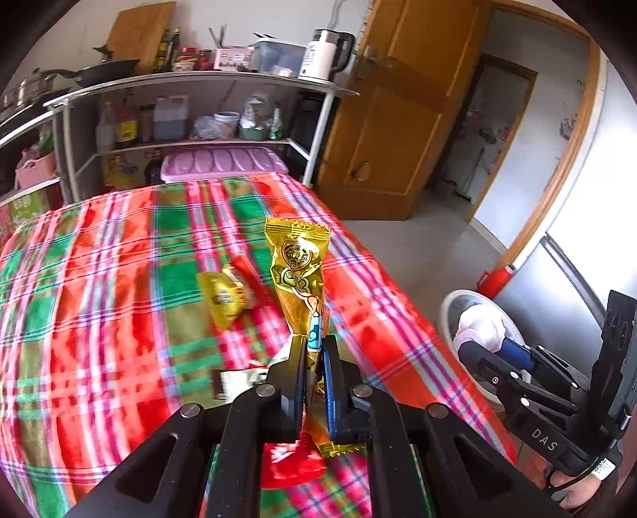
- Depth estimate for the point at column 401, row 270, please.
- about 125.5 cm
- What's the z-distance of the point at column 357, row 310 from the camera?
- about 25.1 cm
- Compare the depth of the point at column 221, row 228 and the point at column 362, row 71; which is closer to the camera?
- the point at column 221, row 228
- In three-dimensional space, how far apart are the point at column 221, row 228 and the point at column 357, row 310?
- about 19.5 cm
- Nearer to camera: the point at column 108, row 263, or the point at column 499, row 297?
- the point at column 108, row 263
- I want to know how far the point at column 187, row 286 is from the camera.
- about 21.9 cm
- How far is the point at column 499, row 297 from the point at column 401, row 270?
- about 62.4 cm
